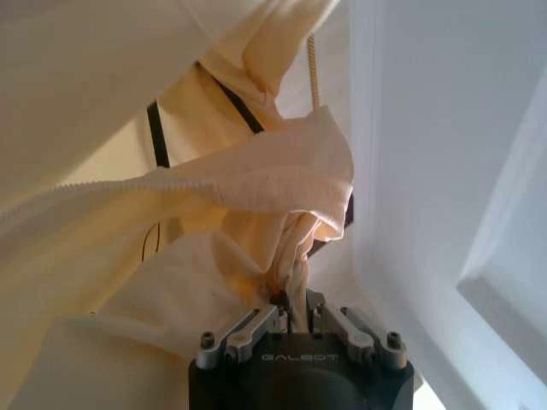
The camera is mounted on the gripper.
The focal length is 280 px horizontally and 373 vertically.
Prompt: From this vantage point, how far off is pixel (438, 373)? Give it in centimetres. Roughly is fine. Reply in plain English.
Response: From the lens, pixel (438, 373) is about 262 cm away.

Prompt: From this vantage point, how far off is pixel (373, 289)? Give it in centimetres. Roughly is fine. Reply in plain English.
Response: From the lens, pixel (373, 289) is about 313 cm away.

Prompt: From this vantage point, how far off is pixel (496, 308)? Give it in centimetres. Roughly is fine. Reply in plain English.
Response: From the lens, pixel (496, 308) is about 186 cm away.

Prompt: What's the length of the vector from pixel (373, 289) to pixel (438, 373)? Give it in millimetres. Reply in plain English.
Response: As the crow flies, pixel (373, 289) to pixel (438, 373) is 839 mm.

